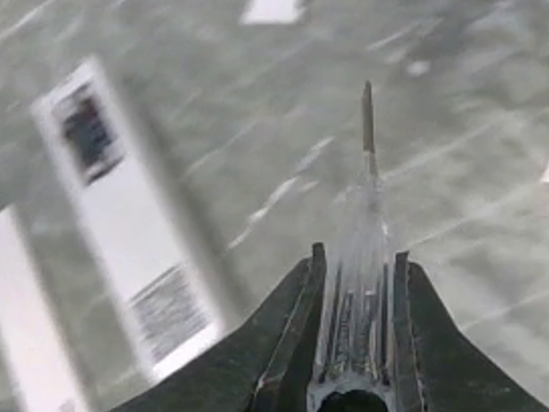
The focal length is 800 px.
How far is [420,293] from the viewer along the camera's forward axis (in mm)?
122

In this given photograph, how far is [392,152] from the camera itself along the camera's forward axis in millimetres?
296

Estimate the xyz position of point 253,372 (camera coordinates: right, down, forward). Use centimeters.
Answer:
(-0.2, 1.9, 9.4)

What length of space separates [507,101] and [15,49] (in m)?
0.257

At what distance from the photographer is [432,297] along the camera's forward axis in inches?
4.73

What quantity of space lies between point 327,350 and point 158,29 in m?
0.282

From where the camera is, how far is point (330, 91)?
316 millimetres

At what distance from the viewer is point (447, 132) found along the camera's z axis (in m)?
0.286

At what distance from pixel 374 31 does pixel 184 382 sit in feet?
0.803

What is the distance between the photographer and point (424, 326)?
10.6cm

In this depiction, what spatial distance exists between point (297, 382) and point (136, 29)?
305 mm

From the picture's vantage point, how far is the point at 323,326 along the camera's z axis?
12.2cm

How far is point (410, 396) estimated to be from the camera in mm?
84

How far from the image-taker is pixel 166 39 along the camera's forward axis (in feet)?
1.206

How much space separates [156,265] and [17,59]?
0.165 m

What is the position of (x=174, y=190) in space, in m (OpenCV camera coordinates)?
(-0.040, -0.006, 0.334)

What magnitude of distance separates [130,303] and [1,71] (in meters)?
0.171

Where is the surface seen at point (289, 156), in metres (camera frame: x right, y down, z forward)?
(0.007, -0.020, 0.318)
